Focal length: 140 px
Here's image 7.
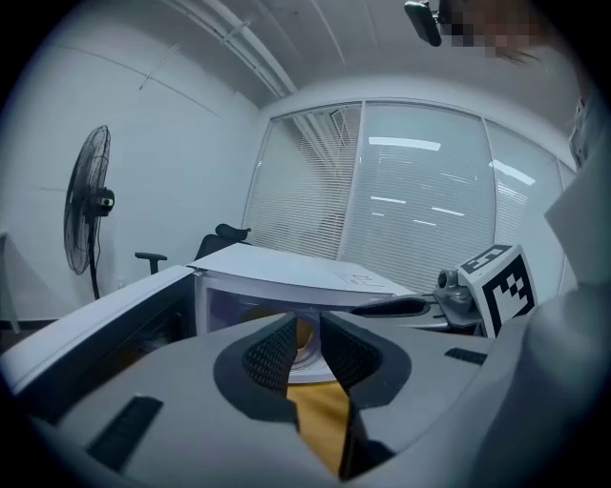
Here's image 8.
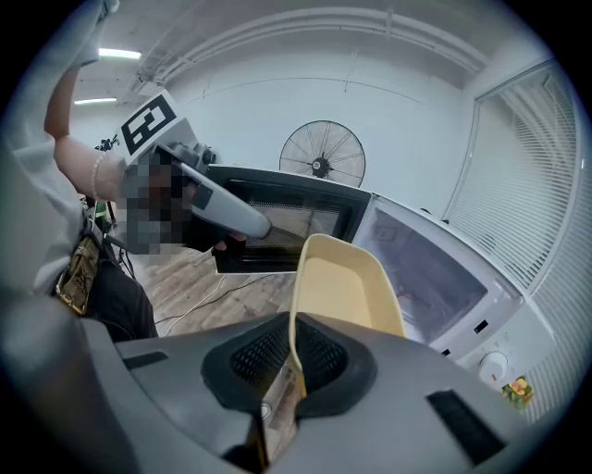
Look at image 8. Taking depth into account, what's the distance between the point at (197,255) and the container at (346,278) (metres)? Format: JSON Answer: {"answer_m": 1.579}
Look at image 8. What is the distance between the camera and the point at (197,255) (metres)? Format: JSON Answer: {"answer_m": 1.300}
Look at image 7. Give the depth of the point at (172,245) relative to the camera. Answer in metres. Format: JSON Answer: {"answer_m": 1.056}
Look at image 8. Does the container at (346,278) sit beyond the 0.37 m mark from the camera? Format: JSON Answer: {"answer": false}
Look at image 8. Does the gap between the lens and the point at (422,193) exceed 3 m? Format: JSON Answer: {"answer": false}
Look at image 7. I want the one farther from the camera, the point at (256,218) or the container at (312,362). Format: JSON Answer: {"answer": "point at (256,218)"}
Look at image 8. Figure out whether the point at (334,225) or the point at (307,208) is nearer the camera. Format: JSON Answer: {"answer": "point at (307,208)"}
